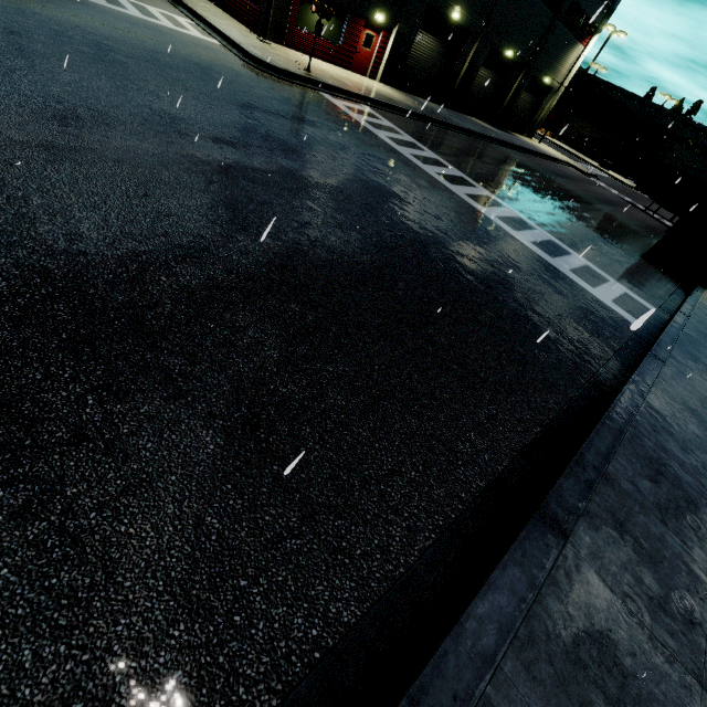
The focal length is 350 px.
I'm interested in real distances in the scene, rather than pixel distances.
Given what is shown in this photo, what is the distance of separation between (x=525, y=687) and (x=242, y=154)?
8645 mm

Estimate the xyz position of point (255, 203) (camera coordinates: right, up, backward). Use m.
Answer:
(-1.66, 2.53, -5.98)

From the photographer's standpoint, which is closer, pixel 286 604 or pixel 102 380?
pixel 286 604

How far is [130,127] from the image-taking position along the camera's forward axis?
6.21m

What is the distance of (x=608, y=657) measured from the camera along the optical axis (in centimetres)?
262

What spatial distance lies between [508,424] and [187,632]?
385 centimetres

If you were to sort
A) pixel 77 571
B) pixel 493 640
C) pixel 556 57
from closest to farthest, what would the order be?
pixel 77 571, pixel 493 640, pixel 556 57

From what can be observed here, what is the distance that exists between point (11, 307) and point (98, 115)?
4972 millimetres

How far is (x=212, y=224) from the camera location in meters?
5.07

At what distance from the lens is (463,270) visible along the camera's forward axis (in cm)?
733

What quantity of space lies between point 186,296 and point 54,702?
323 cm

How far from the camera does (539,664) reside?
2.41 m

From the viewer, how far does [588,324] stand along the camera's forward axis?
7.84m

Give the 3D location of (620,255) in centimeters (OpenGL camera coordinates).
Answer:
(1083, 397, -1434)

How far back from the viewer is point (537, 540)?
10.1 feet

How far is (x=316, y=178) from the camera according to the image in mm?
7820

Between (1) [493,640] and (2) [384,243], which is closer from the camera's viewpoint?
(1) [493,640]

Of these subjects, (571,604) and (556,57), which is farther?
(556,57)

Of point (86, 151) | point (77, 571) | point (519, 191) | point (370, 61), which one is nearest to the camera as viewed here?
point (77, 571)

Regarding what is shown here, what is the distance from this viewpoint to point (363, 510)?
9.78ft

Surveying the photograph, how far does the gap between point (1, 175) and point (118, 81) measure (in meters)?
4.98

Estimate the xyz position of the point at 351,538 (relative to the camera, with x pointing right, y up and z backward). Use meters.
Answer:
(-0.01, -1.46, -2.79)

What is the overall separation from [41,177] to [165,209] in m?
1.38
